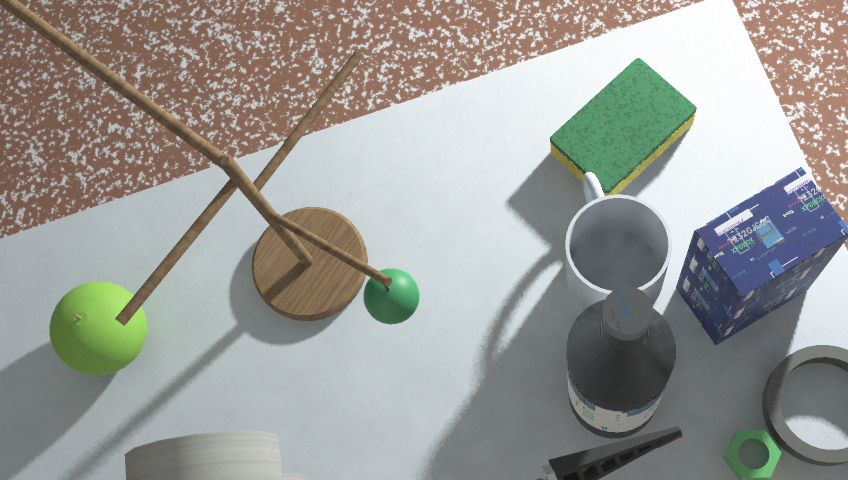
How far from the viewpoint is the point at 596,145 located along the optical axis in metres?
0.98

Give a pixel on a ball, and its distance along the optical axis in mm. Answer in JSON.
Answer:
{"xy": [392, 299], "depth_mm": 815}

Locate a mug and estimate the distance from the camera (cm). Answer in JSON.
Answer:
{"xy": [615, 246], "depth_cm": 98.1}

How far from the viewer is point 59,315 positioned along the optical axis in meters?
0.96

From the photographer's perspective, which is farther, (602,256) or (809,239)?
(602,256)

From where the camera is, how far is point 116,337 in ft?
3.13

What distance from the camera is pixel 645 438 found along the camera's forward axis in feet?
2.22

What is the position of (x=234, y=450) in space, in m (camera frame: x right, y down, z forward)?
(-0.105, 0.116, 0.607)

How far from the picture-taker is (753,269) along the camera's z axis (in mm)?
797

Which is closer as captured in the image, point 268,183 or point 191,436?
point 191,436

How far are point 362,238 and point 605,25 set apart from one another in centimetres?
117.9

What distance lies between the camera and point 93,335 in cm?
94.7

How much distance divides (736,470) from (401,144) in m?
0.42

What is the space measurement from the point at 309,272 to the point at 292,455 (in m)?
0.16

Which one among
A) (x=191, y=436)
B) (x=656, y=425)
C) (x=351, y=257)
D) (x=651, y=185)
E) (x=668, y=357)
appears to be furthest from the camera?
(x=651, y=185)

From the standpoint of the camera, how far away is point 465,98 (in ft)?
3.44

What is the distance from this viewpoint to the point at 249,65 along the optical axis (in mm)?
2124

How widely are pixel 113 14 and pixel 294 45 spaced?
0.39 metres

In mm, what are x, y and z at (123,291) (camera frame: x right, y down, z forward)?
(-268, 46, 978)
